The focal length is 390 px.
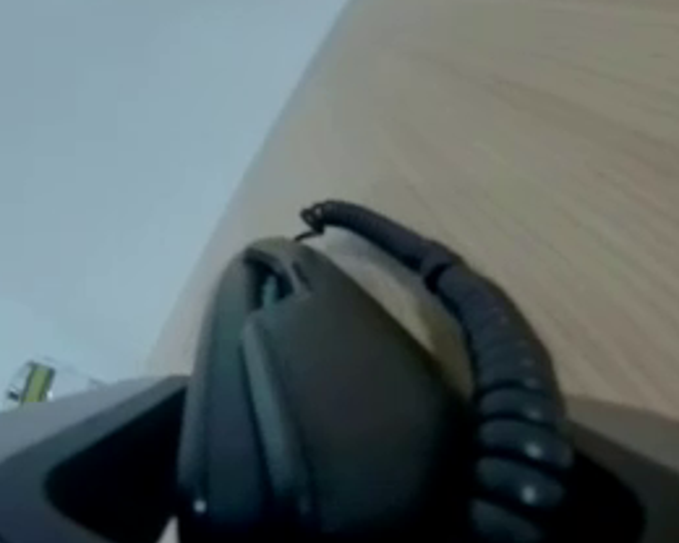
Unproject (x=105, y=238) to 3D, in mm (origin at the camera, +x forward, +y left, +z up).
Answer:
(553, 360, 42)

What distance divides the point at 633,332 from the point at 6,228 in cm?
72.7

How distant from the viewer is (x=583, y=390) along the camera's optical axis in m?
0.09

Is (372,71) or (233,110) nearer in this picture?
(372,71)

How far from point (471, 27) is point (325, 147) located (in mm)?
143

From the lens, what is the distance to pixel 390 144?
205 millimetres

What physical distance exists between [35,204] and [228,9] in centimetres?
40.3

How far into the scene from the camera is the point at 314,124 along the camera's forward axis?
33.8 cm

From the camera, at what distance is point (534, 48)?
5.27 inches

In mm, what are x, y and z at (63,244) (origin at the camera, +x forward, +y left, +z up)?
(541, 430, 31)

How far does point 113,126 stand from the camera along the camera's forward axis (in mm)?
457

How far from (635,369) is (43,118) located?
623 mm

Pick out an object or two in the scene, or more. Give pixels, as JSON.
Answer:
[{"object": "handset", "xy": [314, 437]}]

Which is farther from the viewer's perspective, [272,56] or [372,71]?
[272,56]

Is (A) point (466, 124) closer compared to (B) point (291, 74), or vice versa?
(A) point (466, 124)

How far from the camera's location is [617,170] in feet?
0.31

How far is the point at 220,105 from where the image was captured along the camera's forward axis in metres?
0.47

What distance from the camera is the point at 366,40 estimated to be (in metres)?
0.30
